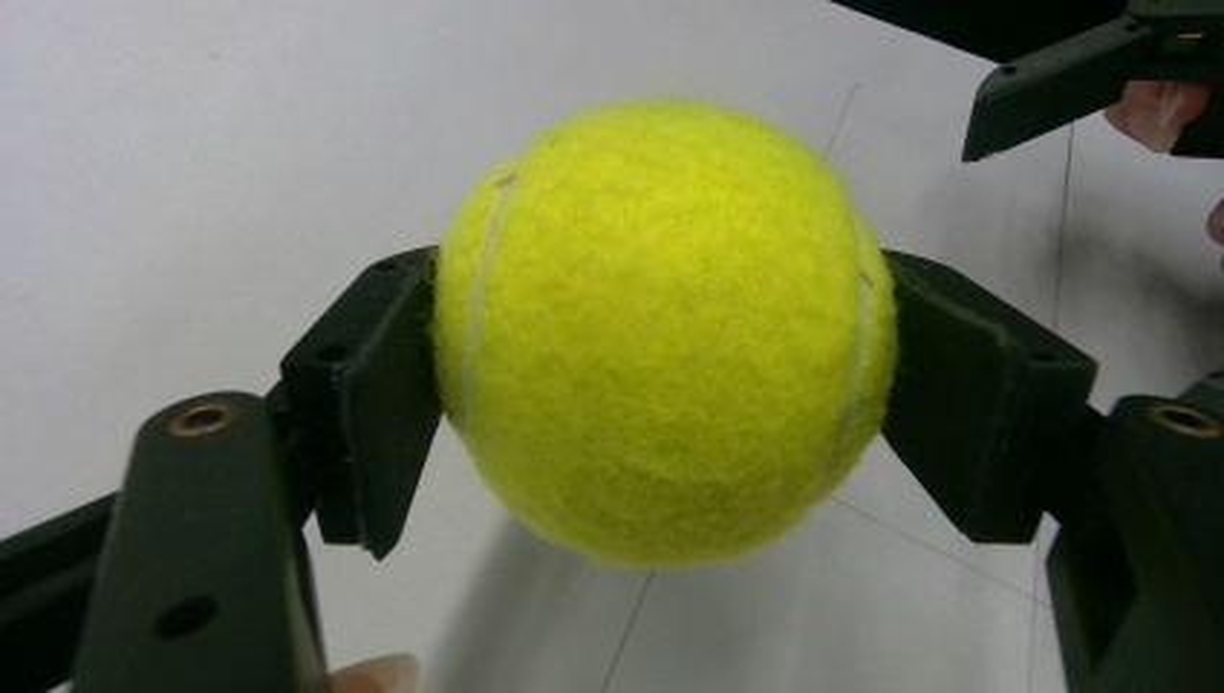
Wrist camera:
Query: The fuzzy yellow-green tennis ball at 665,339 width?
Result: about 5.1 cm
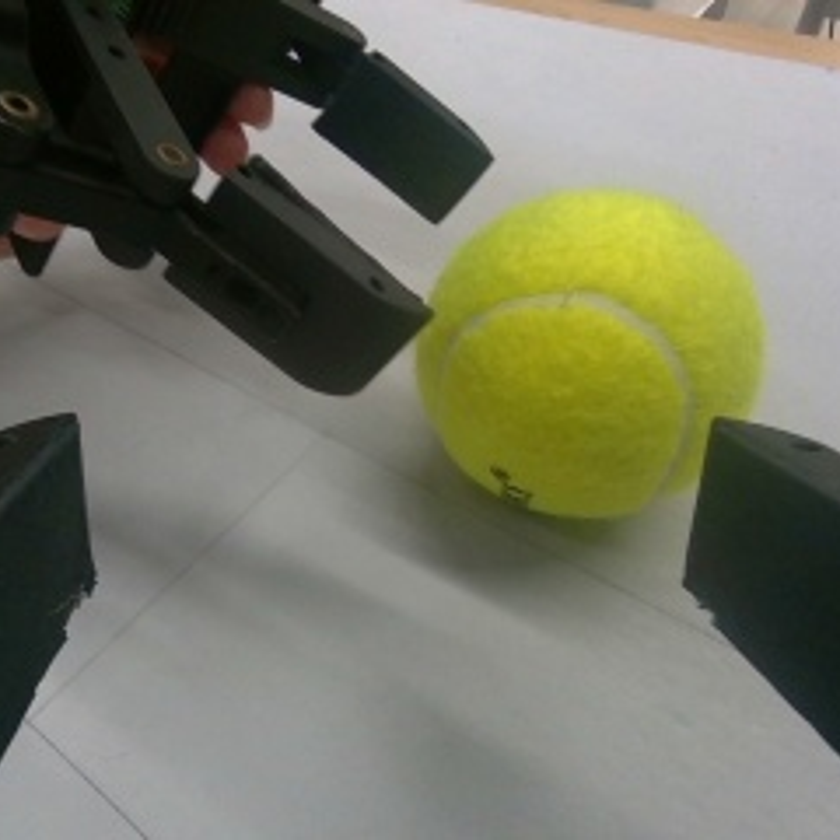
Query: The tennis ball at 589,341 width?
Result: about 6.2 cm
